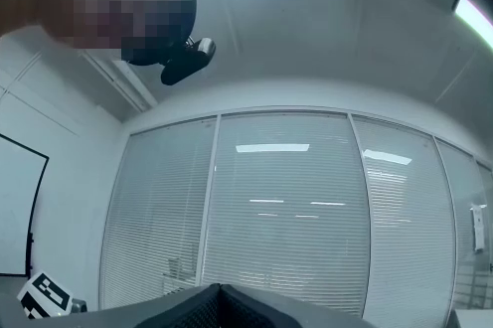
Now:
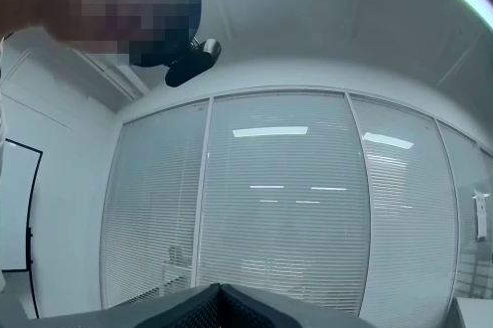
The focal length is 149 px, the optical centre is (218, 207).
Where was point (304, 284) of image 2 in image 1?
[305, 297]
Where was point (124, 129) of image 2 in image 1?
[131, 140]
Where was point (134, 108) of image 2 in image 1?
[142, 120]
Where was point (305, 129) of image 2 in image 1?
[307, 146]
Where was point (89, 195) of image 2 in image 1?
[93, 202]
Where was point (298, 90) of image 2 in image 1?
[301, 109]
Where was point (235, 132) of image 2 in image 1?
[238, 148]
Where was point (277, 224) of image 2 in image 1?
[280, 238]
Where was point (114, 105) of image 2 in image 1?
[122, 116]
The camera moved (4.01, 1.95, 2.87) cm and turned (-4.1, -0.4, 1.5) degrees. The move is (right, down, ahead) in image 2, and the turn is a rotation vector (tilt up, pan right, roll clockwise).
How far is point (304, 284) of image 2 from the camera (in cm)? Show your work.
Same point in image 1: (305, 297)
Lens distortion: too large to triangulate
Depth by eye ≈ 75.7 cm
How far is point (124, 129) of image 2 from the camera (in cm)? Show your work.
Same point in image 1: (131, 140)
Lens distortion: too large to triangulate
Depth by eye ≈ 149.3 cm
